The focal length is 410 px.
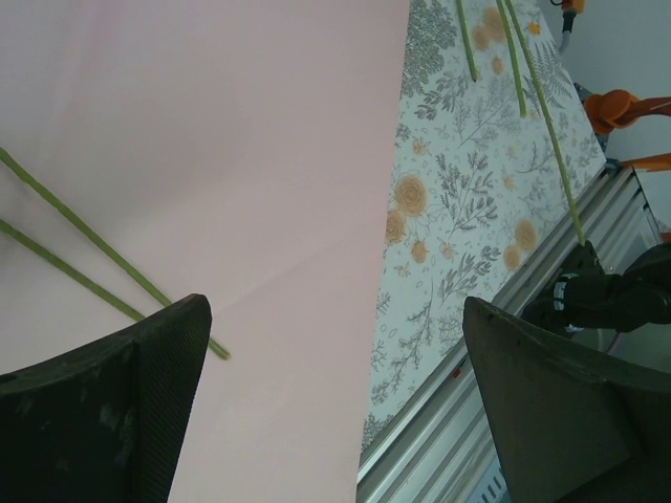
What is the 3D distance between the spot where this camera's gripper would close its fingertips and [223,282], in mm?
168

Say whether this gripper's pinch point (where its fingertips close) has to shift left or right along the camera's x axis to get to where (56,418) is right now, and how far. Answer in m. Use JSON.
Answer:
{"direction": "left", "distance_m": 0.049}

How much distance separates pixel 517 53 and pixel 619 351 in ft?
1.402

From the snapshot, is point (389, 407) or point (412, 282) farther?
point (412, 282)

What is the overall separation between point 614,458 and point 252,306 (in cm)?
26.2

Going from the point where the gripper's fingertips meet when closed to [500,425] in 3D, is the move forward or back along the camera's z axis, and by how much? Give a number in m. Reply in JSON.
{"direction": "back", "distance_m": 0.035}

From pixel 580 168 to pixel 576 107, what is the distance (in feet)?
0.302

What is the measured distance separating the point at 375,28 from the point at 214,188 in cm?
23.9

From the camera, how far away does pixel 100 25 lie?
0.897ft

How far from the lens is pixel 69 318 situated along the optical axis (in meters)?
0.247

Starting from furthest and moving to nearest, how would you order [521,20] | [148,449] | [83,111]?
[521,20] → [83,111] → [148,449]

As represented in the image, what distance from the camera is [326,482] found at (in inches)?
12.62

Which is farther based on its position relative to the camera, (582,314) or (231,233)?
(582,314)

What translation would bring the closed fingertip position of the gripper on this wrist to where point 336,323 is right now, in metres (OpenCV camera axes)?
(0.003, 0.040, 0.192)

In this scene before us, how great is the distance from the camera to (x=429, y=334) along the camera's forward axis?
39.3 centimetres

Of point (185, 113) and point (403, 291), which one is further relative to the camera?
point (403, 291)

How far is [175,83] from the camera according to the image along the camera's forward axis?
29.5 centimetres

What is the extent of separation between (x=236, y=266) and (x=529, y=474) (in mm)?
241

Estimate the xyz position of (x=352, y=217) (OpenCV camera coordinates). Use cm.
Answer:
(1.9, -3.1, 36.3)

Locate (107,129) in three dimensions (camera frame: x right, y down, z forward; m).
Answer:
(-0.148, -0.081, 0.269)

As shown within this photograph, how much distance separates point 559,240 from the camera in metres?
0.528

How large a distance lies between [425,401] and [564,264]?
0.280 metres

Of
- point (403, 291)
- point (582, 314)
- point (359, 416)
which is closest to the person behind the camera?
point (359, 416)

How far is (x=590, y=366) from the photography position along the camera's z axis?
0.267ft

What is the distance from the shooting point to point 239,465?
0.288 metres

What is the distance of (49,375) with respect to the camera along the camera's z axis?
0.082 meters

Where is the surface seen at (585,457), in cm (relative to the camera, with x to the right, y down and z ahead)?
(4.7, 3.8, 7.5)
